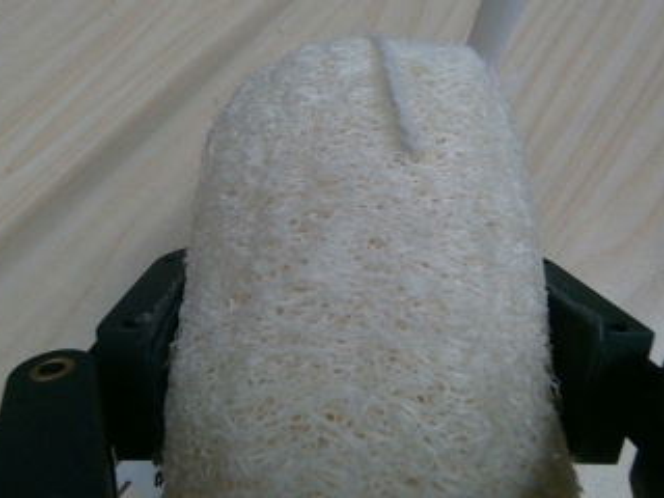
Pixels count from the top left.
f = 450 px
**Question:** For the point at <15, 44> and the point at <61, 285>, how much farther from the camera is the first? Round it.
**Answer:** 0.04 metres

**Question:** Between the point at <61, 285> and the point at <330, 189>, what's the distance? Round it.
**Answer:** 0.11 metres

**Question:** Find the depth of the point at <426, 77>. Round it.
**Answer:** 0.06 metres

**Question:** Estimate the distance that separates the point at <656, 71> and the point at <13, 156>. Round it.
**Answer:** 0.23 metres

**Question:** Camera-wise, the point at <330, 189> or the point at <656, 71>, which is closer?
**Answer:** the point at <330, 189>

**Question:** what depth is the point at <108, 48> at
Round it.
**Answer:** 0.16 metres

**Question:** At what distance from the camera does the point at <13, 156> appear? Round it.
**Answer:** 0.14 metres

